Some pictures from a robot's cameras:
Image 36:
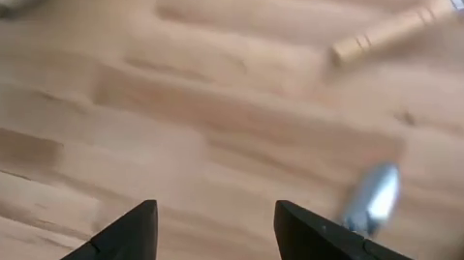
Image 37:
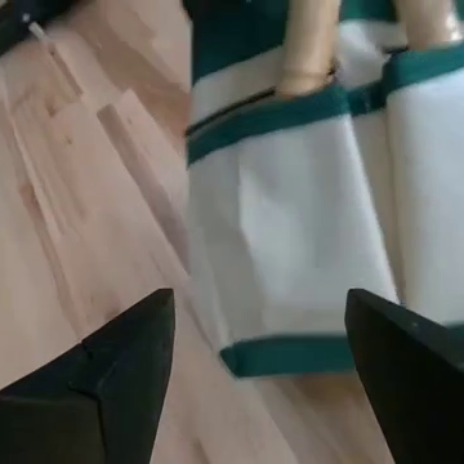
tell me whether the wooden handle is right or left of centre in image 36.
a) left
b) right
b)
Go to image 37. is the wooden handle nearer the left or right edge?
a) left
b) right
b)
